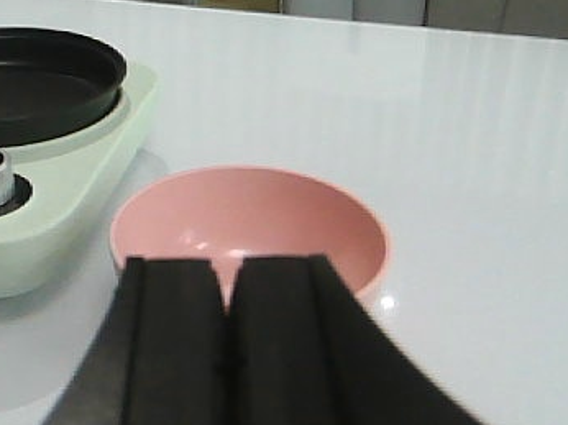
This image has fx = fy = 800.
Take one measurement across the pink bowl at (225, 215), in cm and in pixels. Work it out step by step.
Actual size ≈ 13.1 cm
Edge pixels: (110, 232), (386, 235)
Apparent size = √((386 - 110)² + (235 - 232)²) = 276 px
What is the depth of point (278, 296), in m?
0.11
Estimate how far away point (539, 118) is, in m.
0.66
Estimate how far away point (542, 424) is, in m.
0.35
